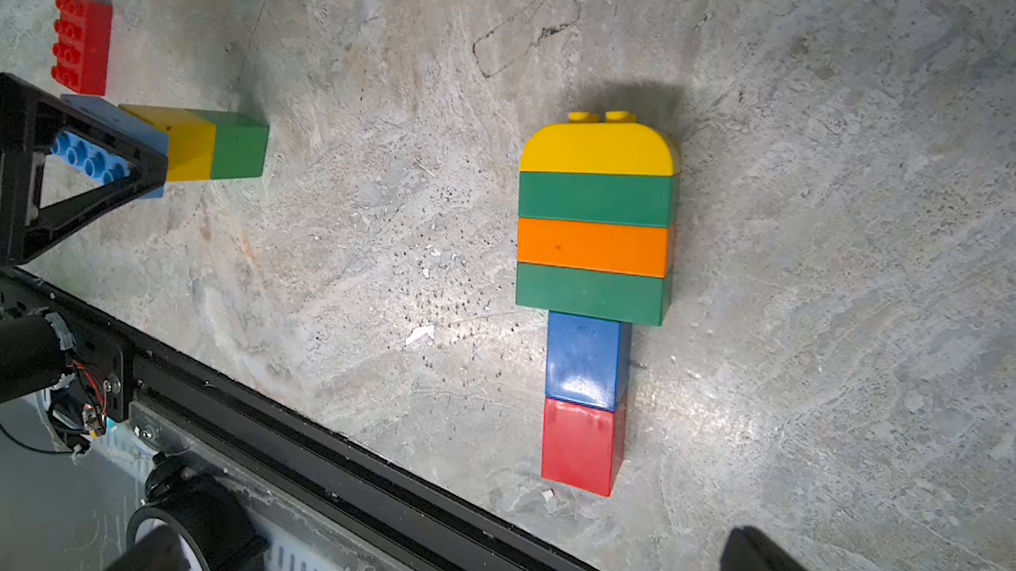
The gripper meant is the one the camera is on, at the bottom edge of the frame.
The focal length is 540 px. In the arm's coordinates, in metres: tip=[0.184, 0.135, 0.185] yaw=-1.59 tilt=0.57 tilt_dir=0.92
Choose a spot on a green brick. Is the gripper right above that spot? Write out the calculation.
Green brick: pixel (621, 298)
Where the gripper would land: (614, 336)
Error right in the image ≈ 0.002 m
Error up in the image ≈ 0.015 m
Image right, in the arm's axes = (cos(yaw), sin(yaw)) = (cos(-1.59), sin(-1.59)) = (-0.019, -1.000)
Image up, in the arm's axes = (-sin(yaw), cos(yaw)) = (1.000, -0.019)
Move = error right × image right + error up × image up = 0.002 × (-0.019, -1.000) + 0.015 × (1.000, -0.019) = (0.015, -0.002) m
Target = tip + move = (0.184, 0.135) + (0.015, -0.002) = (0.199, 0.133) m
Distance to move = √(0.015² + (-0.002)²) = 0.015 m
Lined up (within 0.02 m)? 0.015 < 0.02, so yes
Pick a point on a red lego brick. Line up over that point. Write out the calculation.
Red lego brick: pixel (584, 431)
Where the gripper would land: (614, 336)
Error right in the image ≈ -0.011 m
Error up in the image ≈ -0.043 m
Image right, in the arm's axes = (cos(yaw), sin(yaw)) = (cos(-1.59), sin(-1.59)) = (-0.019, -1.000)
Image up, in the arm's axes = (-sin(yaw), cos(yaw)) = (1.000, -0.019)
Move = error right × image right + error up × image up = -0.011 × (-0.019, -1.000) + (-0.043) × (1.000, -0.019) = (-0.043, 0.012) m
Target = tip + move = (0.184, 0.135) + (-0.043, 0.012) = (0.141, 0.147) m
Distance to move = √((-0.043)² + 0.012²) = 0.045 m
Lined up already (within 0.02 m)? 0.045 ≥ 0.02, so no
